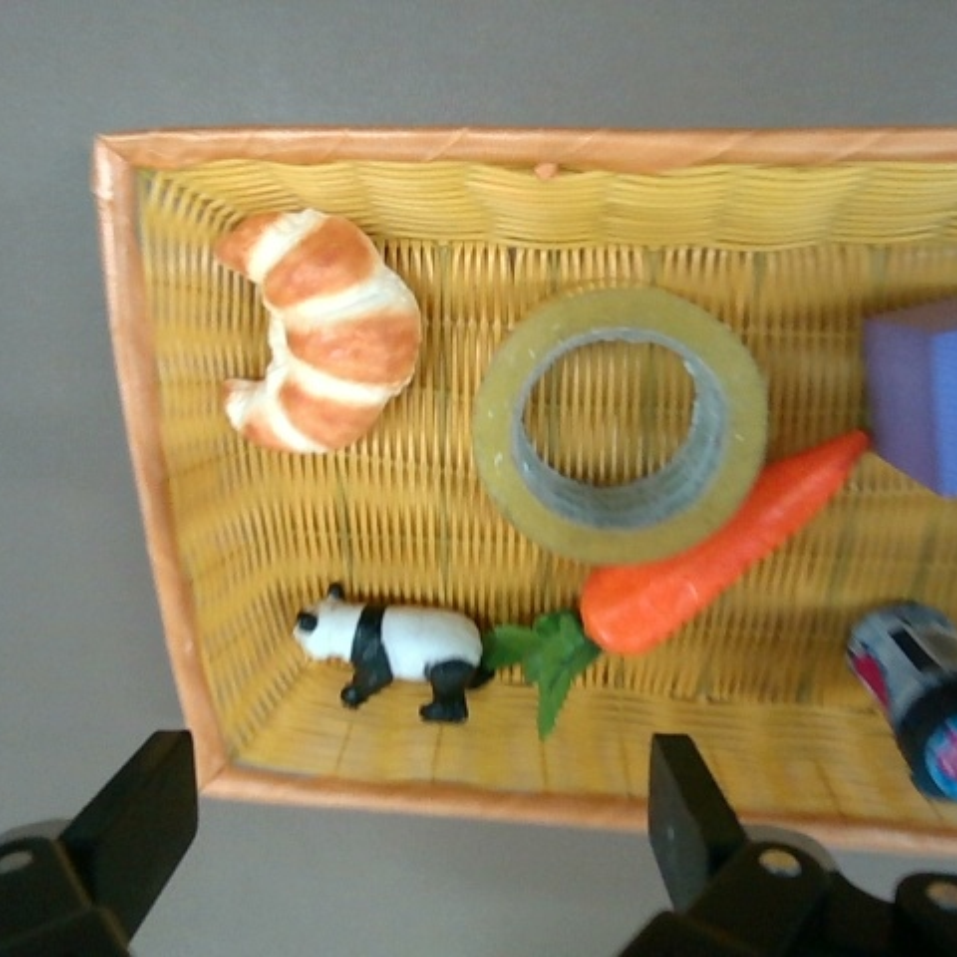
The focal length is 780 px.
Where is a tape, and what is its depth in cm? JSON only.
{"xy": [644, 519], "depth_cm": 31.6}
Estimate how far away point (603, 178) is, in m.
0.271
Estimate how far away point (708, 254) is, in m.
0.321
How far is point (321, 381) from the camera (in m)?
0.303
